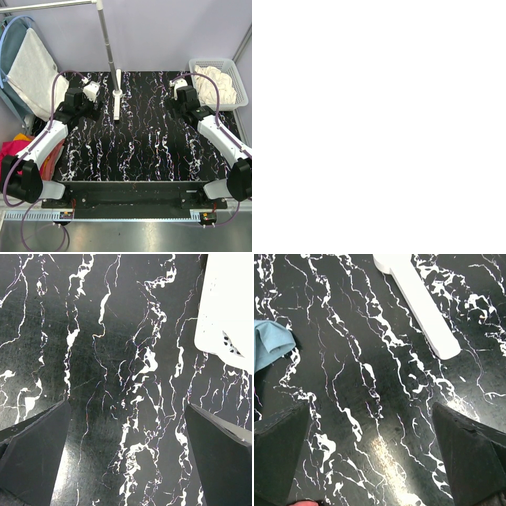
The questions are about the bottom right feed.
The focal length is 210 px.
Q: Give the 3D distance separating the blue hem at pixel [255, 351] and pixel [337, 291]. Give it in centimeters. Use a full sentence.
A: The straight-line distance between the blue hem at pixel [255, 351] and pixel [337, 291] is 16 centimeters.
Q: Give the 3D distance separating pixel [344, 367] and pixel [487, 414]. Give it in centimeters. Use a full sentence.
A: The straight-line distance between pixel [344, 367] and pixel [487, 414] is 21 centimeters.
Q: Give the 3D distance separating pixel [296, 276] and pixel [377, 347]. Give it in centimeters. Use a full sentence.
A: The straight-line distance between pixel [296, 276] and pixel [377, 347] is 19 centimeters.
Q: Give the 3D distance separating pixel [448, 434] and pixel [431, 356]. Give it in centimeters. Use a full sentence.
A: The straight-line distance between pixel [448, 434] and pixel [431, 356] is 20 centimeters.
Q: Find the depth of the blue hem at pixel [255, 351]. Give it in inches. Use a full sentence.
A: The blue hem at pixel [255, 351] appears at a camera distance of 13 inches.
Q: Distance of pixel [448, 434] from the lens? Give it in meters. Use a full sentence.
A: Measured from the camera, pixel [448, 434] is 0.12 meters away.
